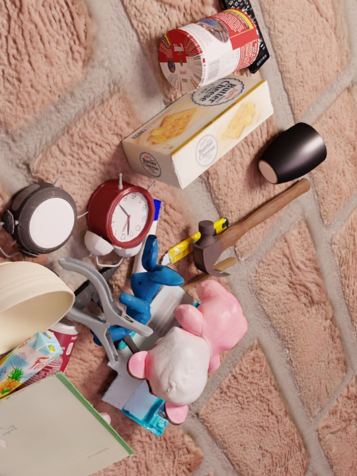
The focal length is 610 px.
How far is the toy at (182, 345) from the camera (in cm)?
96.3
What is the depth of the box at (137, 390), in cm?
102.4
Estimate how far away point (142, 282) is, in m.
0.841
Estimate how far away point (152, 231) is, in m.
0.922
